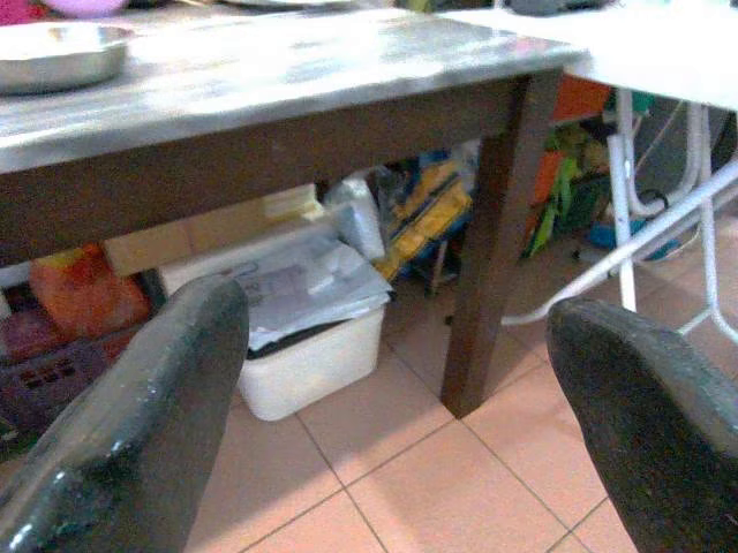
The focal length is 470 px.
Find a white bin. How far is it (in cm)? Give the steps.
Position in the image: (280, 383)
Opposite edges: (244, 397), (379, 344)
Size in the image = sqrt((379 - 244)^2 + (397 - 344)^2) = 145 px
Physical size: about 28.5 cm
Distance = focal length * physical size / size in the image = 470 * 28.5 / 145 = 92.4 cm
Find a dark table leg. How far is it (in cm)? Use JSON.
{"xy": [511, 154], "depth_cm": 58.6}
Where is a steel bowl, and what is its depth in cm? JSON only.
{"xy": [44, 57], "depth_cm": 33.5}
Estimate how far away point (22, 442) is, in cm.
87.3
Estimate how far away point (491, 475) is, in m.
0.857
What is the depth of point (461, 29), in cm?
59.5
